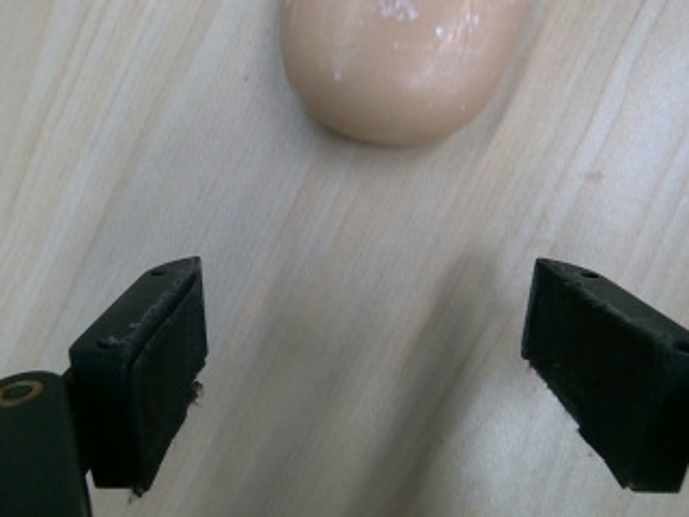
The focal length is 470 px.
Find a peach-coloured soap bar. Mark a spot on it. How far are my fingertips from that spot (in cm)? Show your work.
Where the fingertips would meet: at (365, 289), depth ≈ 11.4 cm
Peach-coloured soap bar: at (397, 61), depth ≈ 10.1 cm
Ahead = object depth − fingertip depth = 10.1 − 11.4 = -1.3 cm
Right of the fingertips ≈ 0.6 cm
Down from the fingertips ≈ -5.0 cm
Total distance = √(ahead² + right² + down²) = √((-1.3)² + 0.6² + (-5.0)²) = 5.2 cm
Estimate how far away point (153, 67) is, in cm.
13.3
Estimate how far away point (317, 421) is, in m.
0.126
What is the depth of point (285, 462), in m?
0.127
